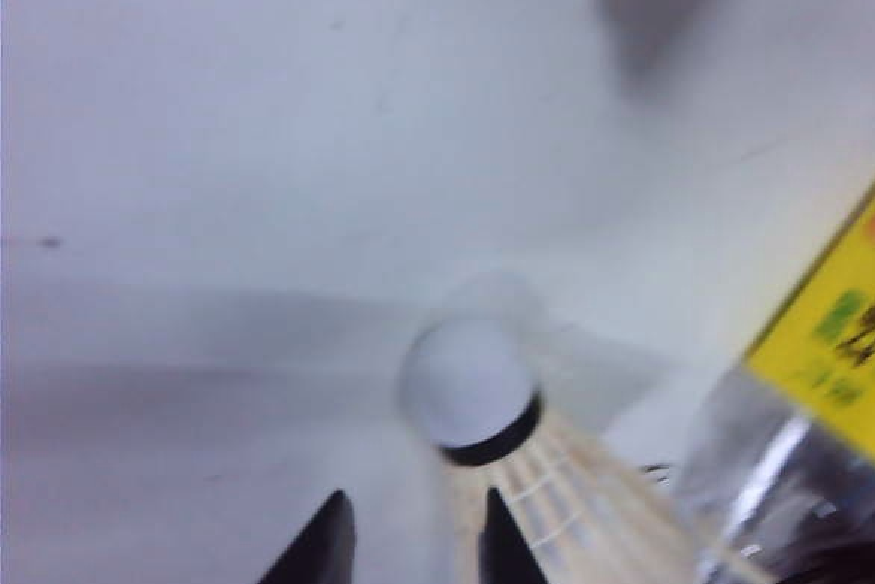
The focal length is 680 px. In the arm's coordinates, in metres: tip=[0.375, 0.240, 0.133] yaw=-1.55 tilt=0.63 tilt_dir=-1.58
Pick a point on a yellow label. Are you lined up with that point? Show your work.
Yellow label: at (860, 344)
Spot straight below the gripper: (287, 306)
Offset right in the picture ≈ 0.158 m
Offset up in the picture ≈ -0.057 m
Picture right, in the arm's axes = (cos(yaw), sin(yaw)) = (cos(-1.55), sin(-1.55)) = (0.021, -1.000)
Picture up, in the arm's axes = (-sin(yaw), cos(yaw)) = (1.000, 0.021)
Move = offset right × picture right + offset up × picture up = 0.158 × (0.021, -1.000) + (-0.057) × (1.000, 0.021) = (-0.054, -0.159) m
Goal = tip + move = (0.375, 0.240) + (-0.054, -0.159) = (0.321, 0.081) m
Distance to move = √((-0.054)² + (-0.159)²) = 0.168 m
Lined up (within 0.02 m)? 0.168 ≥ 0.02, so no
